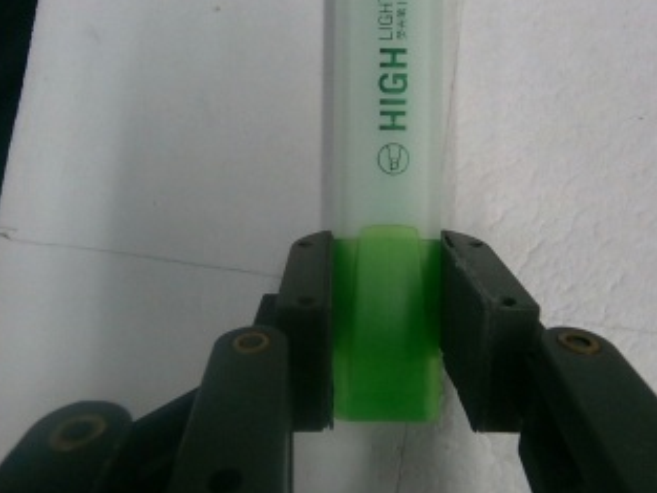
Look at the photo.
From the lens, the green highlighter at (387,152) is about 0.09 m away.
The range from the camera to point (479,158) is 0.11 m.
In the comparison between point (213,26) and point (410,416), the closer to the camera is point (410,416).
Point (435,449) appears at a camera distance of 0.11 m.
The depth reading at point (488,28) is 0.11 m.
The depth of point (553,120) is 0.11 m.
